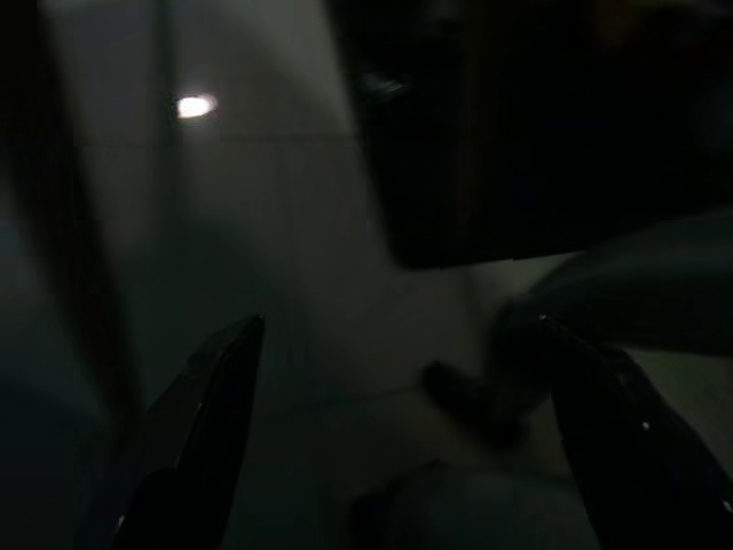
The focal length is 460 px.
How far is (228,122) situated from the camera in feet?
2.856

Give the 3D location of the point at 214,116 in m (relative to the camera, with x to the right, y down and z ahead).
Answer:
(-0.289, -0.304, 0.868)

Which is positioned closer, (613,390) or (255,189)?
(613,390)

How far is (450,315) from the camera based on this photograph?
860 mm

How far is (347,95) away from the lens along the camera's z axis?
0.961 m

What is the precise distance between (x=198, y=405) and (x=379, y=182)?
2.851 feet

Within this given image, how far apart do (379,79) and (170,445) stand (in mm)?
1049

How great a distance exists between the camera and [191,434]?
69 millimetres

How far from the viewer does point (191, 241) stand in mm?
804

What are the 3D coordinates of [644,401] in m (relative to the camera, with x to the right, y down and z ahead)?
(0.046, 0.021, 0.076)

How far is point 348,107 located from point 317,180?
0.620ft

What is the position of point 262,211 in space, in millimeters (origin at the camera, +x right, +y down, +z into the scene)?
(-192, -120, 843)

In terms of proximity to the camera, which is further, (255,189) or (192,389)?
(255,189)

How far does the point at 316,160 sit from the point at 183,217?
0.269 meters

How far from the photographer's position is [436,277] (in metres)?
0.880

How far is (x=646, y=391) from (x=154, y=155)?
89.6cm

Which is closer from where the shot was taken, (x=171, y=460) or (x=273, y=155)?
(x=171, y=460)

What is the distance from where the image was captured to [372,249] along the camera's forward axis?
0.868 meters

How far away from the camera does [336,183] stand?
892 mm

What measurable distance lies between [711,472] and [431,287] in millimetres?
808

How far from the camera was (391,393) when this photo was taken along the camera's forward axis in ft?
2.633
